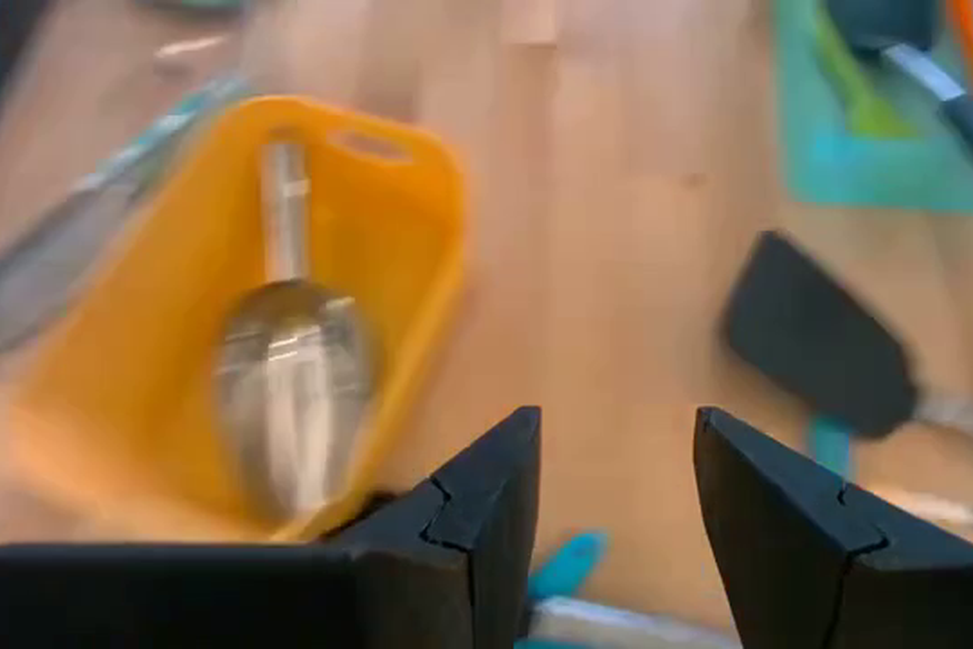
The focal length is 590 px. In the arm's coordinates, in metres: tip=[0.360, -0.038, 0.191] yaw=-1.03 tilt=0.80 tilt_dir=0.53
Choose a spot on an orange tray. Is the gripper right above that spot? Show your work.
Orange tray: pixel (118, 442)
Where the gripper would land: (578, 544)
Error right in the image: about -0.228 m
Error up in the image: about 0.044 m
Image right, in the arm's axes = (cos(yaw), sin(yaw)) = (cos(-1.03), sin(-1.03)) = (0.515, -0.857)
Image up, in the arm's axes = (-sin(yaw), cos(yaw)) = (0.857, 0.515)
Move = error right * image right + error up * image up = -0.228 * (0.515, -0.857) + 0.044 * (0.857, 0.515) = (-0.080, 0.218) m
Goal = tip + move = (0.360, -0.038) + (-0.080, 0.218) = (0.280, 0.180) m
Length of the move = sqrt((-0.080)^2 + 0.218^2) = 0.232 m
Lined up (within 0.02 m)? 0.232 >= 0.02, so no
